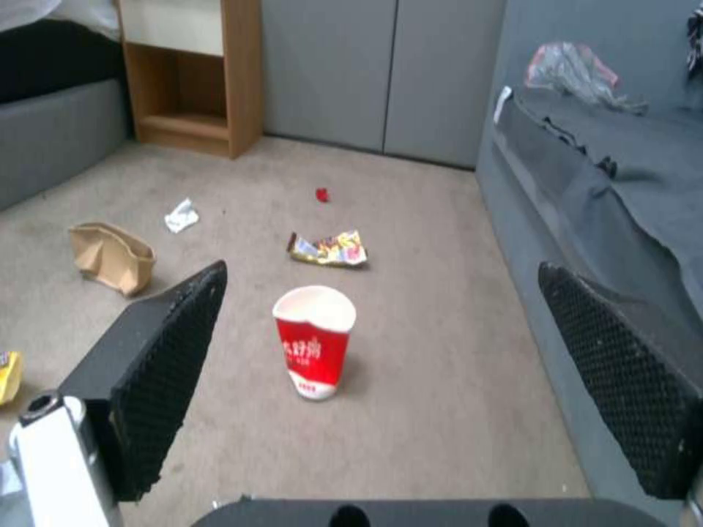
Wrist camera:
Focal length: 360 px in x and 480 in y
Operator: For this image, determine the depth of the red cup located at 315,340. (in millimetres)
Robot: In this image, the depth of the red cup located at 315,340 is roughly 504 millimetres.
Operator: camera to the brown paper bag located at 112,257 distance pls
(in millimetres)
Robot: From the lens, the brown paper bag located at 112,257 is about 739 millimetres away.
Operator: How far away does the multicoloured wrapper located at 329,249 sit from the point where this was shot? (in millimetres)
Robot: From the lens, the multicoloured wrapper located at 329,249 is about 897 millimetres away.
Operator: In this photo, does pixel 639,217 lie less than 200 millimetres from the point the shot was taken from?
Robot: No
Operator: Please estimate how far the brown paper bag located at 112,257 lies from the multicoloured wrapper located at 329,249. (in millimetres)
Robot: The real-world distance between the brown paper bag located at 112,257 and the multicoloured wrapper located at 329,249 is approximately 471 millimetres.
Operator: If I drew a straight line from the red cup located at 315,340 to pixel 542,73, how long would it be? (in millimetres)
Robot: The distance from the red cup located at 315,340 to pixel 542,73 is 1021 millimetres.
Operator: Not the pixel distance, the real one: how far is pixel 133,195 from pixel 225,154? (in millimetres)
Robot: Measured in 3D, the distance from pixel 133,195 to pixel 225,154 is 401 millimetres.
Operator: I'd like the distance from the camera to pixel 200,125. (in millimetres)
Robot: Seen from the camera, pixel 200,125 lies at a depth of 1365 millimetres.
